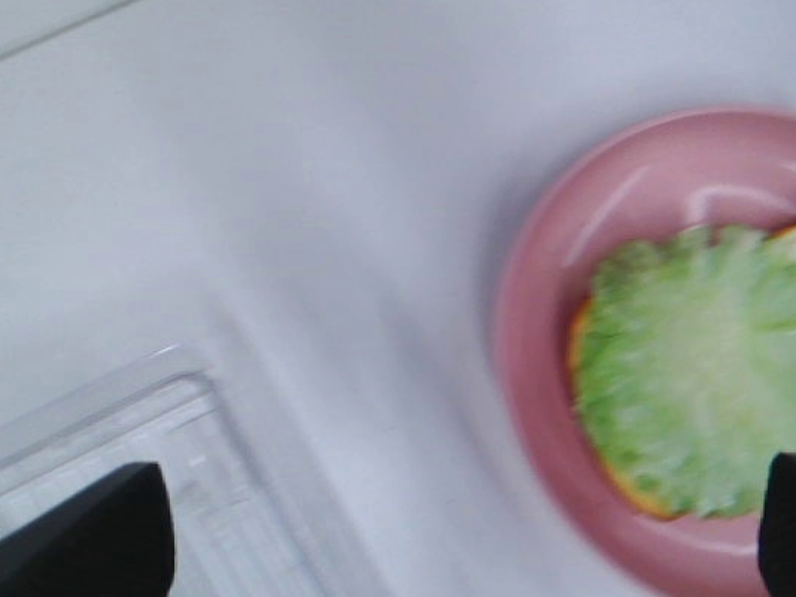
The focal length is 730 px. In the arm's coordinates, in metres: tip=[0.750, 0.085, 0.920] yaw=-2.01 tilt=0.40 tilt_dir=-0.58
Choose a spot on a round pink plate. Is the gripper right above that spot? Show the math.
Round pink plate: at (765, 169)
Going straight down, the gripper lands at: (429, 407)
Error right in the picture: about 0.141 m
Error up in the picture: about 0.103 m
Picture right, in the arm's axes = (cos(yaw), sin(yaw)) = (cos(-2.01), sin(-2.01)) = (-0.425, -0.905)
Picture up, in the arm's axes = (-sin(yaw), cos(yaw)) = (0.905, -0.425)
Move = error right * picture right + error up * picture up = 0.141 * (-0.425, -0.905) + 0.103 * (0.905, -0.425) = (0.033, -0.171) m
Goal = tip + move = (0.750, 0.085) + (0.033, -0.171) = (0.783, -0.086) m
Distance to move = sqrt(0.033^2 + (-0.171)^2) = 0.174 m
Lined up (within 0.02 m)? 0.174 >= 0.02, so no
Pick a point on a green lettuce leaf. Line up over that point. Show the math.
Green lettuce leaf: at (723, 360)
Going straight down, the gripper lands at: (429, 407)
Error right in the picture: about 0.115 m
Error up in the picture: about 0.022 m
Picture right, in the arm's axes = (cos(yaw), sin(yaw)) = (cos(-2.01), sin(-2.01)) = (-0.425, -0.905)
Picture up, in the arm's axes = (-sin(yaw), cos(yaw)) = (0.905, -0.425)
Move = error right * picture right + error up * picture up = 0.115 * (-0.425, -0.905) + 0.022 * (0.905, -0.425) = (-0.029, -0.113) m
Goal = tip + move = (0.750, 0.085) + (-0.029, -0.113) = (0.721, -0.028) m
Distance to move = sqrt((-0.029)^2 + (-0.113)^2) = 0.117 m
Lined up before moving (within 0.02 m)? 0.117 >= 0.02, so no
